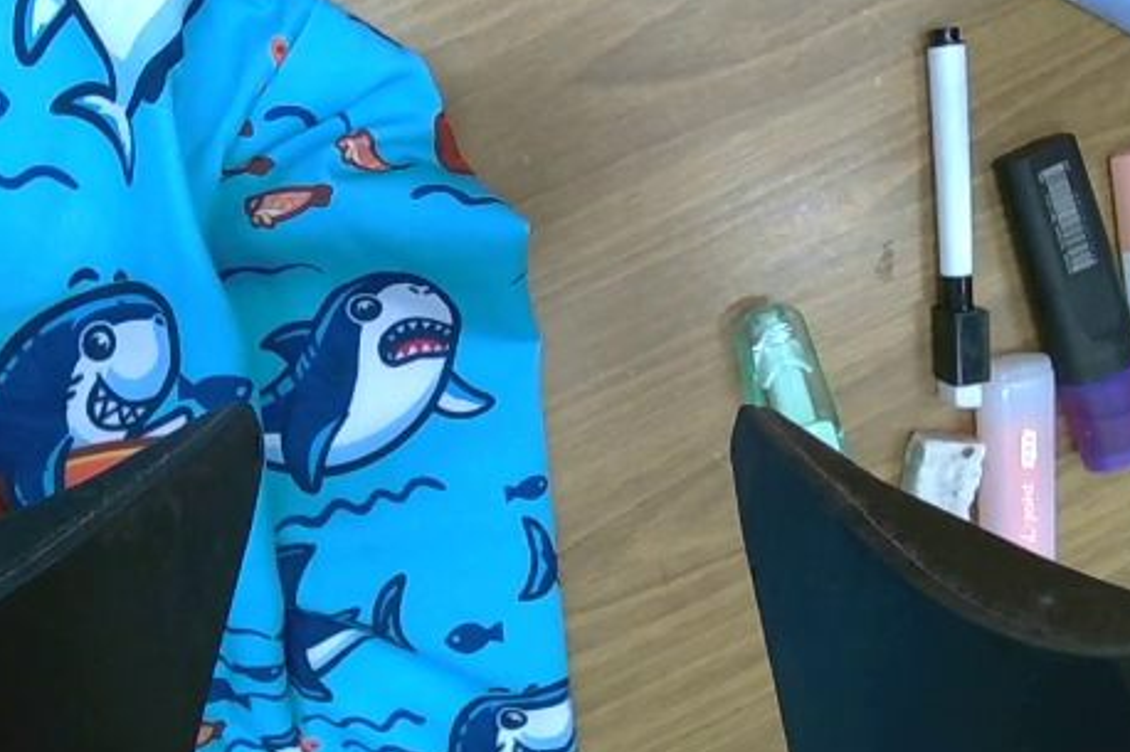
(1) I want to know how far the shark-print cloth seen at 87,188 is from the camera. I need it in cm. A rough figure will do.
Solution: I'd say 22 centimeters.
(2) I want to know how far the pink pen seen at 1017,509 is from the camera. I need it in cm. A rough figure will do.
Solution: I'd say 30 centimeters.
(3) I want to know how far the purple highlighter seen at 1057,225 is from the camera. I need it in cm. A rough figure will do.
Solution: I'd say 28 centimeters.
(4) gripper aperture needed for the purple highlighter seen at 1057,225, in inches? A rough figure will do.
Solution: Close to 1 inch.
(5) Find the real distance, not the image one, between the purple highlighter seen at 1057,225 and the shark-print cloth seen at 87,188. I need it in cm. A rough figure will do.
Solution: roughly 26 centimeters
